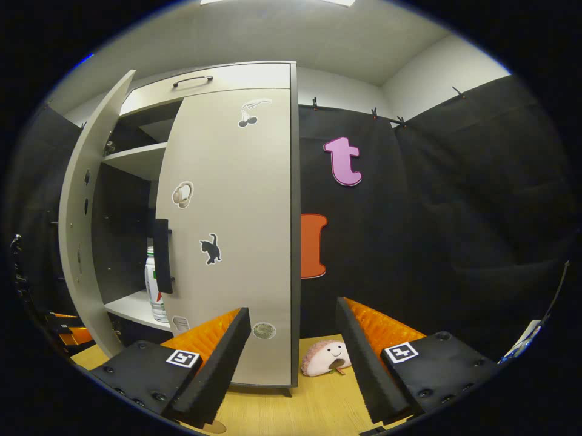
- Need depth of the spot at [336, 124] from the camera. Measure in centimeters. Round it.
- 95 cm
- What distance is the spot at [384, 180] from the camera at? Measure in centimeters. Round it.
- 90 cm
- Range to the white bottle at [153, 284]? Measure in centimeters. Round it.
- 28 cm
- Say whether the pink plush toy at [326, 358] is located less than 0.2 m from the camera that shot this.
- No
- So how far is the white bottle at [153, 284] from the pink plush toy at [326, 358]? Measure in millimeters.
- 457 mm
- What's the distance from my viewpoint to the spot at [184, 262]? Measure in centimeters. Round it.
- 28 cm
